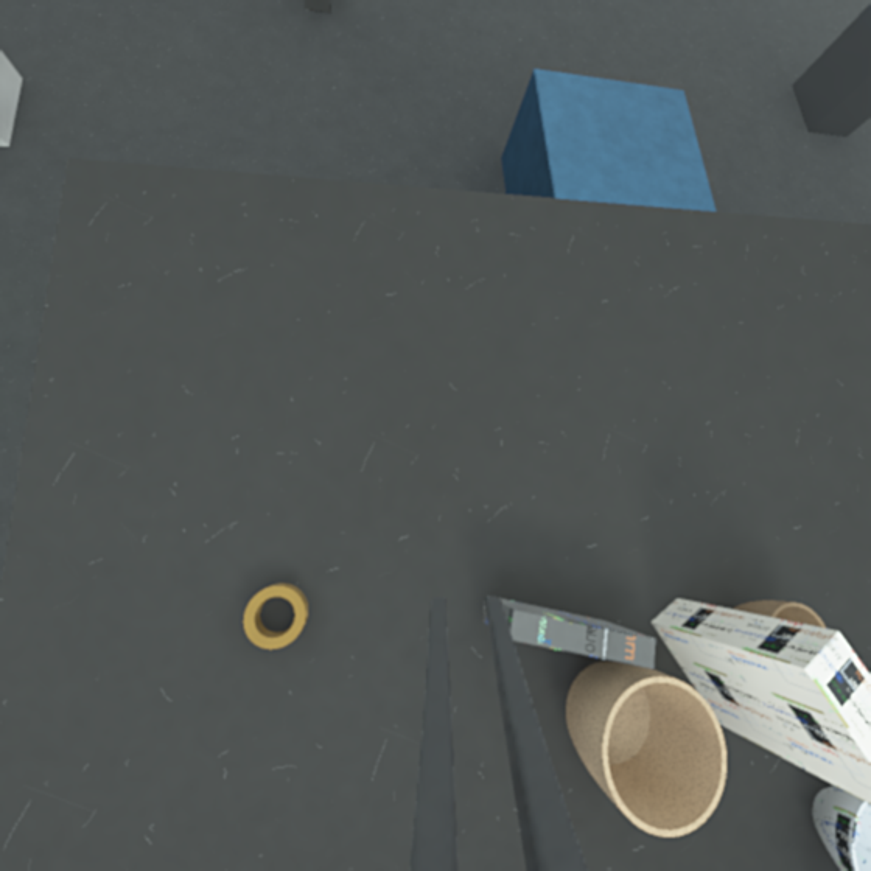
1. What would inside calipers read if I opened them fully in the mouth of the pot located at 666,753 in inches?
4 inches.
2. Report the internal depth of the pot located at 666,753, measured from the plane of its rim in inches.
3 inches.
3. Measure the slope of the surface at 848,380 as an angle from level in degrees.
0°.
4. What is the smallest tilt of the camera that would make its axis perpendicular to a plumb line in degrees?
73°.
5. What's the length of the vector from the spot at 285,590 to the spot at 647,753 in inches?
14 inches.
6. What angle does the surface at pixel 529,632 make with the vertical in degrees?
90°.
